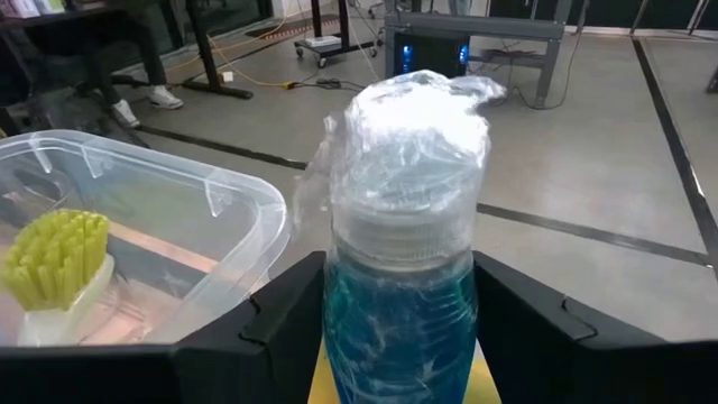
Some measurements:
The shoulder near (359, 303) is at a depth of 86 mm.
Relative to the camera, pixel (659, 295) sits at a depth of 1309 mm.
The vector from pixel (370, 101) to the shoulder near (359, 303) has a length of 48 mm.
The distance between the lens and the upright blue-liquid bottle near (398, 336) is 86 mm.
The image puts pixel (645, 130) at a depth of 2266 mm.
